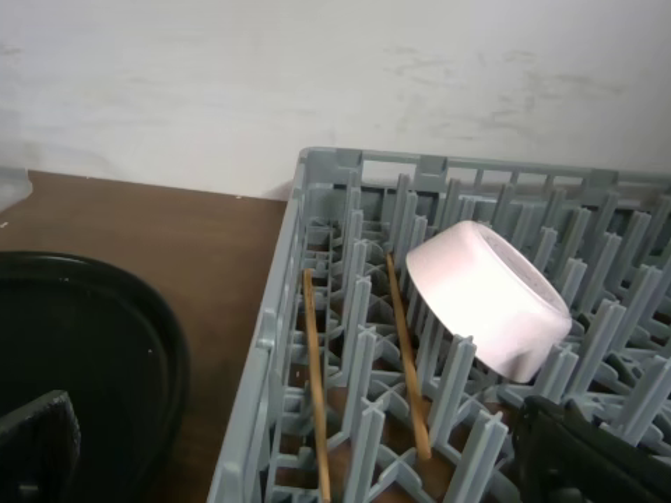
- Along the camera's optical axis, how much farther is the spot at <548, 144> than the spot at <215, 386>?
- 243 millimetres
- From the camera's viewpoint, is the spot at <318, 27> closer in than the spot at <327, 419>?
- No
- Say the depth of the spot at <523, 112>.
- 560 millimetres
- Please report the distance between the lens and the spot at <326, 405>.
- 303 millimetres
